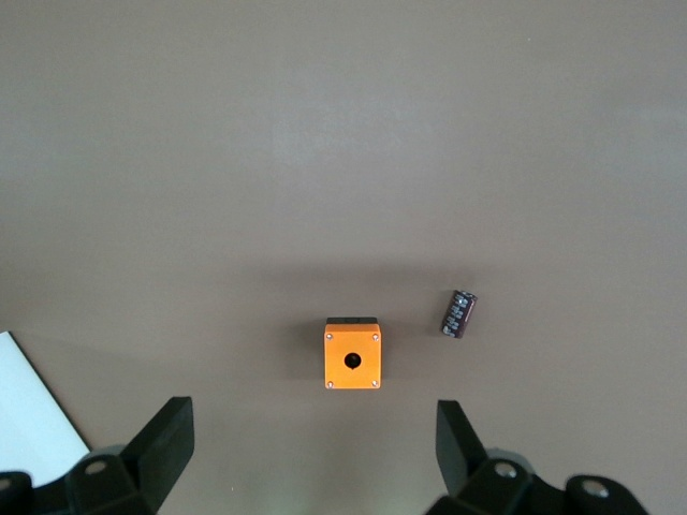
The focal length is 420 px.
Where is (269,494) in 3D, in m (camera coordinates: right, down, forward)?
(-0.118, 0.365, 0.641)

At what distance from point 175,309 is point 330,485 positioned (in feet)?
1.171

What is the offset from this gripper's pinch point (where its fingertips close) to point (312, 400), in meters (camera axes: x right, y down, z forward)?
(-0.038, 0.149, 0.449)

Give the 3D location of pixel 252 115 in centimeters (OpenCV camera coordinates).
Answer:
(-12.2, -18.8, 54.0)

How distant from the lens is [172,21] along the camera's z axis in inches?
20.44

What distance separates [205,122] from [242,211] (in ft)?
0.407

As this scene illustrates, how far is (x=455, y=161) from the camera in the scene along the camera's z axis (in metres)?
0.552

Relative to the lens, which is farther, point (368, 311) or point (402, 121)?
point (368, 311)

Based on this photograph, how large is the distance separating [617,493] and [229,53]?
576 mm

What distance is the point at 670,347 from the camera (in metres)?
0.600

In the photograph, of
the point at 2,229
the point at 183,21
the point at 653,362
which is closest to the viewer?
the point at 183,21

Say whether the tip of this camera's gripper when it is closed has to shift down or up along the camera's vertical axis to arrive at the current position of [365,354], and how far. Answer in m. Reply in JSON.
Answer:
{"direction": "down", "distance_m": 0.063}

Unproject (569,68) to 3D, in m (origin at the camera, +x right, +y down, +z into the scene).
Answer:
(0.288, -0.247, 0.531)

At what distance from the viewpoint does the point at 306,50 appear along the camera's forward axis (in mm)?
526

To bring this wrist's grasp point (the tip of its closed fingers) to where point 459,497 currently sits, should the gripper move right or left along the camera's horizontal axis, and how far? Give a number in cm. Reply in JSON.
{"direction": "right", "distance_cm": 3.7}

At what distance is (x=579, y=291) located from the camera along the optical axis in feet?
1.916

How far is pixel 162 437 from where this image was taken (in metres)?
0.124

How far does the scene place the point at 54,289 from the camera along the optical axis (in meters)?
0.580

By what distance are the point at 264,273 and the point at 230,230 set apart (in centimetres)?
7.5

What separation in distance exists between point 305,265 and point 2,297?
43.1cm

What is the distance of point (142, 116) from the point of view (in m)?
0.539

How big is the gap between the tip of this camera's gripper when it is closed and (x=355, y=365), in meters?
0.390

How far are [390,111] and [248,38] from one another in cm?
20.2

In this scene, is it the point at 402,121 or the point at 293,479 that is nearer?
the point at 402,121

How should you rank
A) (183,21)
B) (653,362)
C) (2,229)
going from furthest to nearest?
(653,362)
(2,229)
(183,21)

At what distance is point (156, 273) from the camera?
22.71 inches

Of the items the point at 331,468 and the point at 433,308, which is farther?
the point at 331,468
